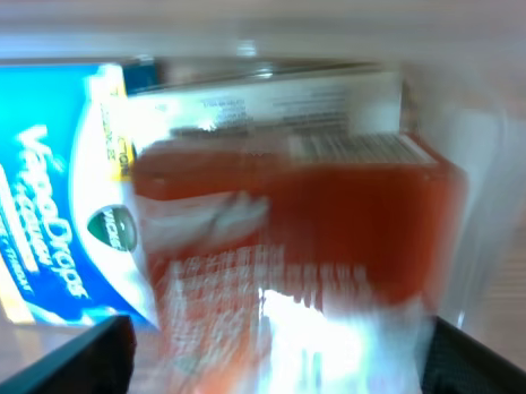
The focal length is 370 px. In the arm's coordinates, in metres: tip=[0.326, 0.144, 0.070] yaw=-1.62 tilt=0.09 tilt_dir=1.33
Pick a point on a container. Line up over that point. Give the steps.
Container: pixel (517, 75)
Where the gripper would land: (271, 314)
Error right in the picture ≈ 0.086 m
Error up in the picture ≈ 0.059 m
Picture right, in the arm's axes = (cos(yaw), sin(yaw)) = (cos(-1.62), sin(-1.62)) = (-0.049, -0.999)
Picture up, in the arm's axes = (-sin(yaw), cos(yaw)) = (0.999, -0.049)
Move = error right × picture right + error up × picture up = 0.086 × (-0.049, -0.999) + 0.059 × (0.999, -0.049) = (0.055, -0.089) m
Goal = tip + move = (0.326, 0.144) + (0.055, -0.089) = (0.381, 0.055) m
Distance to move = √(0.055² + (-0.089)²) = 0.105 m
Already lined up (within 0.02 m)? 0.105 ≥ 0.02, so no
